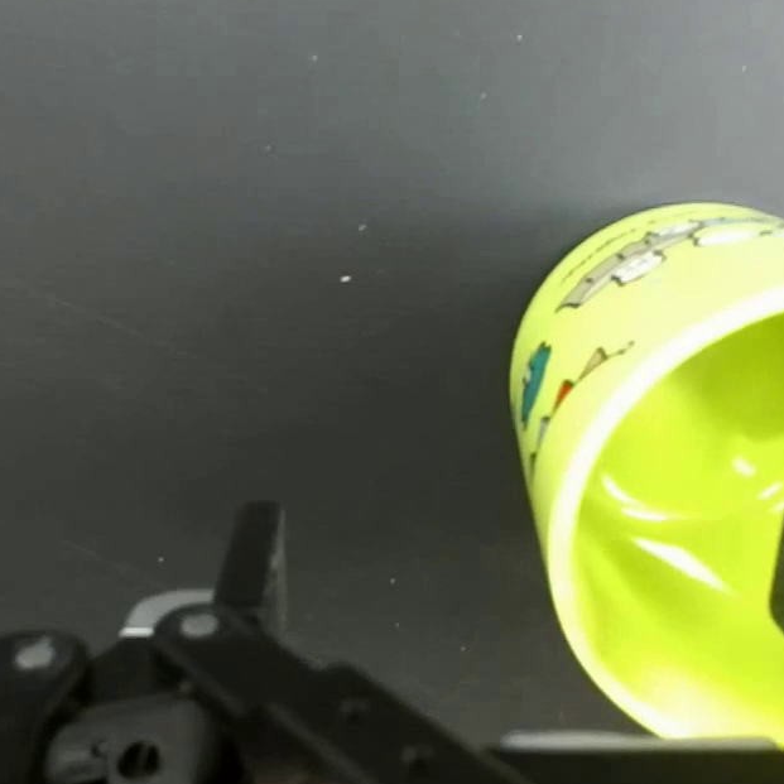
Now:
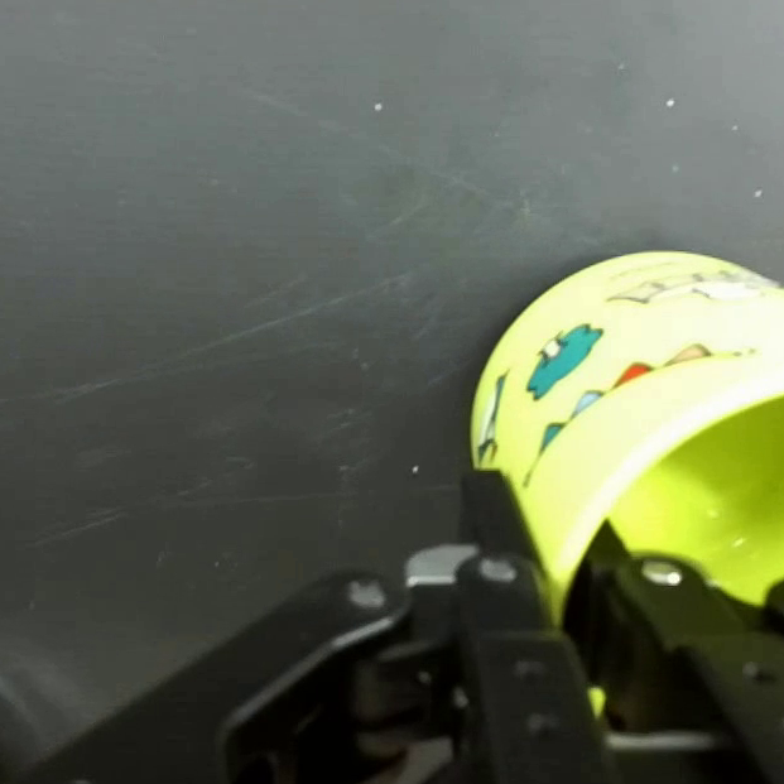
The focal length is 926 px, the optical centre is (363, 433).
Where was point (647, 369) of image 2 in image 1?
moved
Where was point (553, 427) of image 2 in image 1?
moved
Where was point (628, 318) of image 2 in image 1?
moved
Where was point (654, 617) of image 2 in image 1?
on the gripper
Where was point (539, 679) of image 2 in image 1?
on the gripper
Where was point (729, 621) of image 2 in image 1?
on the gripper
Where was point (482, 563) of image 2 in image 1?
on the gripper
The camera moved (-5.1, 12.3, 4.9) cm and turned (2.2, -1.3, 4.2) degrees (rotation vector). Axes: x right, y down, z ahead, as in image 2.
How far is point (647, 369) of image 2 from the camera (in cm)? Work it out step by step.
Match in image 1: it moved, so can't triangulate
Depth: about 14.8 cm
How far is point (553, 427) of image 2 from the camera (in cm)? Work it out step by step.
Match in image 1: it moved, so can't triangulate
Depth: about 15.8 cm
